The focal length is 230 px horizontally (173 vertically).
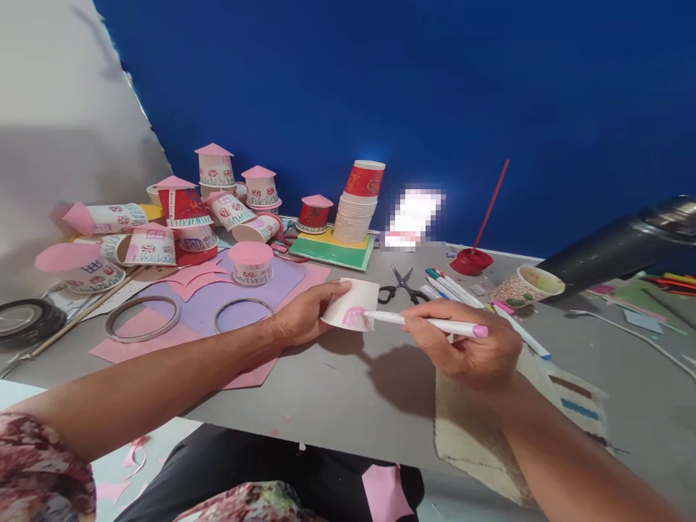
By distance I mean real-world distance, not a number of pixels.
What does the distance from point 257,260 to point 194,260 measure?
0.14 m

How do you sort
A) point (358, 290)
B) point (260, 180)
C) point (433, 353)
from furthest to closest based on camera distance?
point (260, 180), point (358, 290), point (433, 353)

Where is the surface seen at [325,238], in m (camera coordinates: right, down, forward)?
(-0.050, -0.065, 0.503)

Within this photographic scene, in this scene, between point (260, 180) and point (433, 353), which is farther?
point (260, 180)

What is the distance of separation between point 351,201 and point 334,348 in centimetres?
33.1

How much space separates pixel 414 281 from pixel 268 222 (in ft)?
1.02

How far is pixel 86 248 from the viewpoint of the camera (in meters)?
0.26

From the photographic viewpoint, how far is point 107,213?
296mm

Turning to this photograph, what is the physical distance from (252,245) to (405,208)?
333mm

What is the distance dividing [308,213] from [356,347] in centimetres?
34.0

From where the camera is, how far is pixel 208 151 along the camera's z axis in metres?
0.38

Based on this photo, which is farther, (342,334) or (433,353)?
(342,334)

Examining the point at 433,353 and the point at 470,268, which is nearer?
the point at 433,353

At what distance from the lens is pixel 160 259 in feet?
1.02

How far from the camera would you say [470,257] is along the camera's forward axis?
505 millimetres

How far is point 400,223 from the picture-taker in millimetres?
502

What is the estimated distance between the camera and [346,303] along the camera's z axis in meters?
0.28

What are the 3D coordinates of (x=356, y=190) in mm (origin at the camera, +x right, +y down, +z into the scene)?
(13, -167, 419)

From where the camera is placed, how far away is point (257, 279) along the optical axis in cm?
36.0

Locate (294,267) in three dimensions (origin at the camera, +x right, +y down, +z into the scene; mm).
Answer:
(-98, 17, 407)

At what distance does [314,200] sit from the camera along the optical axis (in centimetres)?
46.3

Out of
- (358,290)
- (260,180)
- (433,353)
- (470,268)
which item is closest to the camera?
(433,353)

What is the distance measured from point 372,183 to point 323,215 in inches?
4.98
